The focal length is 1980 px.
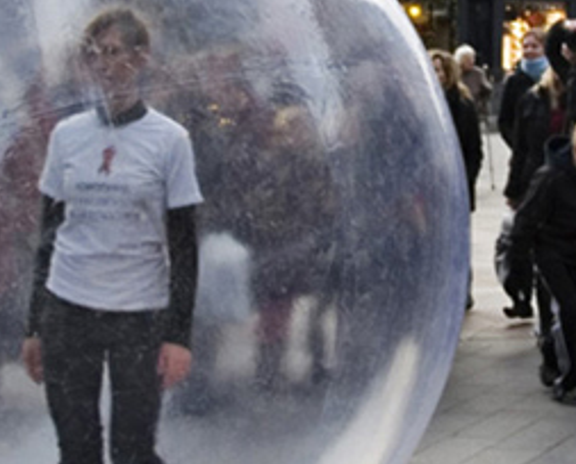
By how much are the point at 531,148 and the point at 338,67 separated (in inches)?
274

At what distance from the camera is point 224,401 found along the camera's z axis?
450cm

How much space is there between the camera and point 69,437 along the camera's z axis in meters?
4.51

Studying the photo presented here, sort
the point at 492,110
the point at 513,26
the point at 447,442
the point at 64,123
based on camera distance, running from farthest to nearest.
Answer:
the point at 513,26, the point at 492,110, the point at 447,442, the point at 64,123

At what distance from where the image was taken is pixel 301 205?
4.57 metres

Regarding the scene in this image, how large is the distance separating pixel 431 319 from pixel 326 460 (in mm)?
476

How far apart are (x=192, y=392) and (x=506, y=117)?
8659mm

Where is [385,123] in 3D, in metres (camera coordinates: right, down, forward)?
(0.24, -0.27, 4.87)

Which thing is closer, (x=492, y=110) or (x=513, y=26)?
(x=492, y=110)

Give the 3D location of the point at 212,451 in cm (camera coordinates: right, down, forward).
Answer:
(-17, 50, 453)

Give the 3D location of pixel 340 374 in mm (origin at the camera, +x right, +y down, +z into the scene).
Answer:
(124, 337, 4689)

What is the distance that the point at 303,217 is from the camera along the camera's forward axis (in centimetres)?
457

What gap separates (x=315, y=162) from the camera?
4.63 metres

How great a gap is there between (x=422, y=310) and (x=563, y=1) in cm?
4677

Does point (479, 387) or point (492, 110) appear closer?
point (479, 387)

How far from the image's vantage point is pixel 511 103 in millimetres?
12965

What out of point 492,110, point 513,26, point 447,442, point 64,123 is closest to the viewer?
point 64,123

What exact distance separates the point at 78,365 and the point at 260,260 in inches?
18.8

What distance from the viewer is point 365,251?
4.69 meters

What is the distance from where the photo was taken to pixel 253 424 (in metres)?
4.56

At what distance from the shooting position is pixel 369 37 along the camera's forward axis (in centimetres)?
496

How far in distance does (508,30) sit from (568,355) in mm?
40583

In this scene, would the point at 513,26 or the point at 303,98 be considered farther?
the point at 513,26
